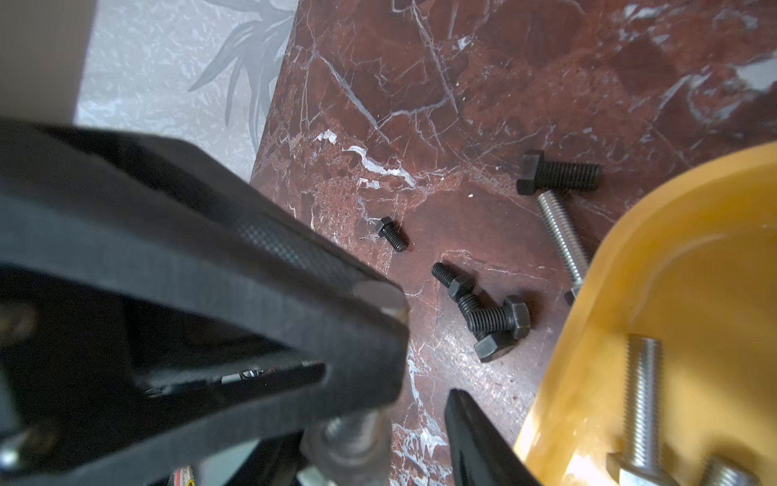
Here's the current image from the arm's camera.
offset from gripper axis to the slim silver bolt near [559, 227] ... right: 104 mm, up: 25 mm
tool-frame planar end effector move to the yellow tray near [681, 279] ... right: 142 mm, up: 17 mm
the yellow tray camera depth ... 129 mm
